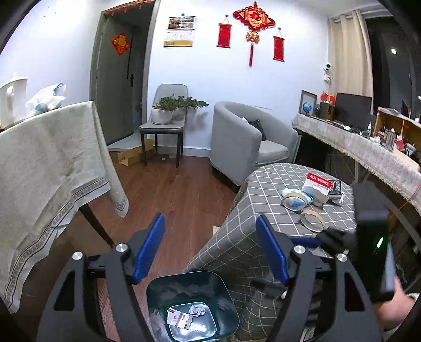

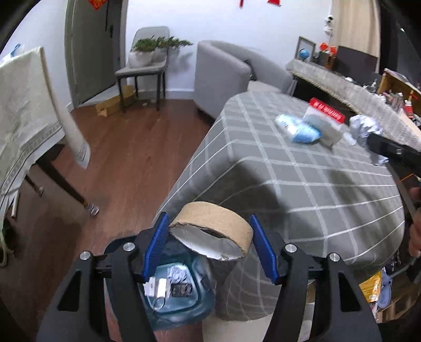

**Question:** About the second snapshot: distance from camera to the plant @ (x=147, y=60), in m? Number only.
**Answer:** 1.01

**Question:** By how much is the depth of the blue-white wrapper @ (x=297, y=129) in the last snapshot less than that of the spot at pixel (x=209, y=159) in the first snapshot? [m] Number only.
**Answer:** 1.64

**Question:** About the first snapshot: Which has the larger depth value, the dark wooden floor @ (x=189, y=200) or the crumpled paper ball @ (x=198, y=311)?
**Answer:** dark wooden floor

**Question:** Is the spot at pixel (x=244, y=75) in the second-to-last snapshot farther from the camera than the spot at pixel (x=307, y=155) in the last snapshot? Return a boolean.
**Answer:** True

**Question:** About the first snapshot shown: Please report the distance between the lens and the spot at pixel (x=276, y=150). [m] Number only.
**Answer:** 1.27

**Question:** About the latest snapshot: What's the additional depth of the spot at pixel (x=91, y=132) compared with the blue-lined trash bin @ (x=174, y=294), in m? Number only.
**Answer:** 0.63

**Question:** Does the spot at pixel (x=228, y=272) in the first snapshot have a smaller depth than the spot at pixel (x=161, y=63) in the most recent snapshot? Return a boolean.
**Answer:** True

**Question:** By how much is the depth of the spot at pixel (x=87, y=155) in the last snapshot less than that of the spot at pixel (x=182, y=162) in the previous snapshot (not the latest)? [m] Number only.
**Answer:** 1.28

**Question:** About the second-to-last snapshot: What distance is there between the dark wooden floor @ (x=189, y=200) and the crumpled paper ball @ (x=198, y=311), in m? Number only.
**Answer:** 0.79

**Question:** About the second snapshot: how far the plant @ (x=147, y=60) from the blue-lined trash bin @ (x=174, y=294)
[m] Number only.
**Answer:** 1.50

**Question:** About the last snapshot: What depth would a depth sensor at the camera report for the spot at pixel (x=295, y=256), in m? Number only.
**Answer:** 0.07

